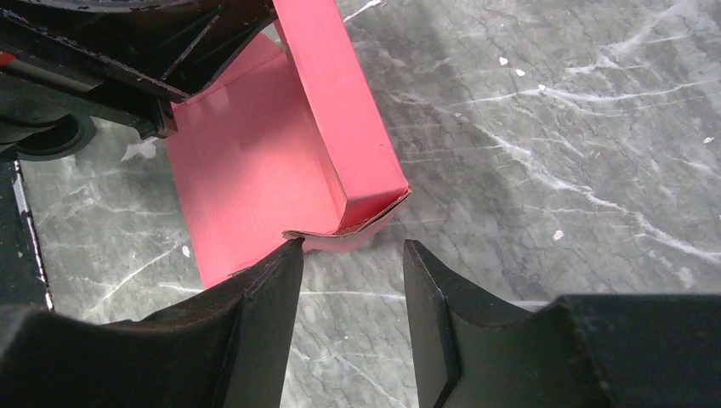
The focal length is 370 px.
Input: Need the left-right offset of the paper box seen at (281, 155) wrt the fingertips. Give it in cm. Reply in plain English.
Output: About 4.7 cm left, I think.
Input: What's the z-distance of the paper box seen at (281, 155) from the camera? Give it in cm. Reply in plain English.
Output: 22.7 cm from the camera.
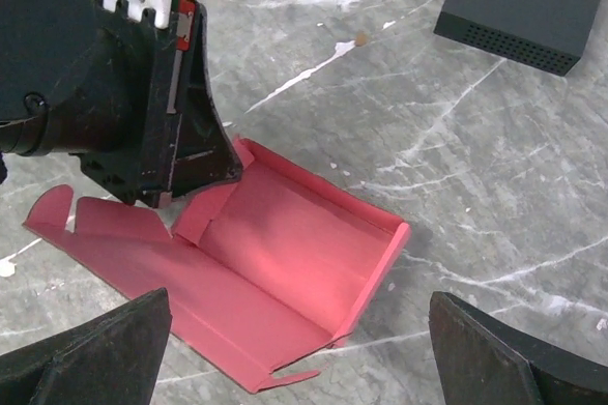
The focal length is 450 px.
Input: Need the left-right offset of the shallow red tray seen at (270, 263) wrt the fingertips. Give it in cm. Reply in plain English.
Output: About 2.5 cm left, I think.
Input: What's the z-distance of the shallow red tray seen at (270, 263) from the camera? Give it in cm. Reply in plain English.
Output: 30.0 cm from the camera.
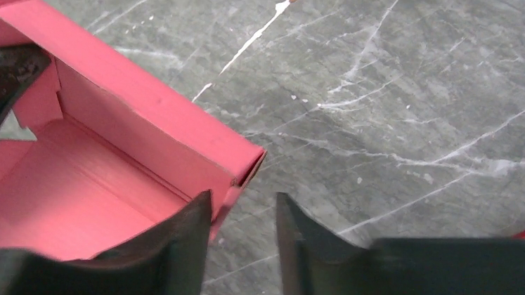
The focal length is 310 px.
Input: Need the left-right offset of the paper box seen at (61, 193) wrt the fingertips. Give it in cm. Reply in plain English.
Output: About 10.9 cm left, I think.
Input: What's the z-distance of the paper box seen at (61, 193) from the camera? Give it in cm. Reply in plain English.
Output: 17.8 cm from the camera.
